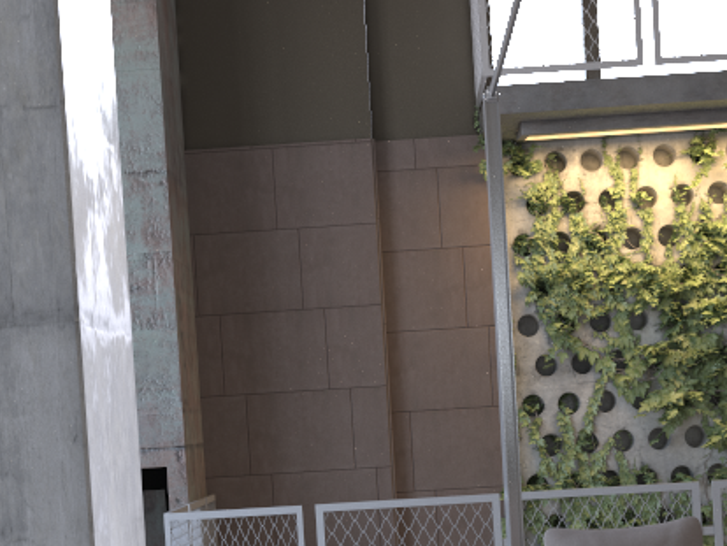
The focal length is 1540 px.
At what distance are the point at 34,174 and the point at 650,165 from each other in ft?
25.0

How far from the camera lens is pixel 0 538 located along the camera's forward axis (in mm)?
2563

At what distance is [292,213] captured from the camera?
9.62 metres

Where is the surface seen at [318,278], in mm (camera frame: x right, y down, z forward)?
(-276, 41, 9582)

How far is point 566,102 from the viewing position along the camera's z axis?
890 centimetres

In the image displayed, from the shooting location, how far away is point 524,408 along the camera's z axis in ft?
31.9

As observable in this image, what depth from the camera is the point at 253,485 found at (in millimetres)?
9471

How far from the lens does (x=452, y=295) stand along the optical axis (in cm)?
967

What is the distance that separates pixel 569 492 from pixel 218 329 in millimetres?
2923

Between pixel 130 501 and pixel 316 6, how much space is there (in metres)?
7.13

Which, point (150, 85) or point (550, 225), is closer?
point (150, 85)

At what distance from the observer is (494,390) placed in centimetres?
961

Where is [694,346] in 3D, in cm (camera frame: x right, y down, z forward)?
(208, 47, 967)

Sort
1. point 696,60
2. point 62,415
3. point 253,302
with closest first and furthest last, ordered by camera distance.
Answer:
1. point 62,415
2. point 696,60
3. point 253,302

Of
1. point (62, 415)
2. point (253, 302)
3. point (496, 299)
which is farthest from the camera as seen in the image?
point (253, 302)

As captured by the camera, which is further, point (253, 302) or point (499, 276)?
point (253, 302)

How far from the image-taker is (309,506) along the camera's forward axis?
9454mm

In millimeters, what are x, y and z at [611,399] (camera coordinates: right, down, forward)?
(1605, 819, 9916)

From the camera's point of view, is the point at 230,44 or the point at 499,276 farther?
the point at 230,44

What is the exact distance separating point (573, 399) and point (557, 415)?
254mm

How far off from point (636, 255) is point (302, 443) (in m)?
2.42

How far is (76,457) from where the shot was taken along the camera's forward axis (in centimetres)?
257

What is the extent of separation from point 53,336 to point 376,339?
6.98 meters
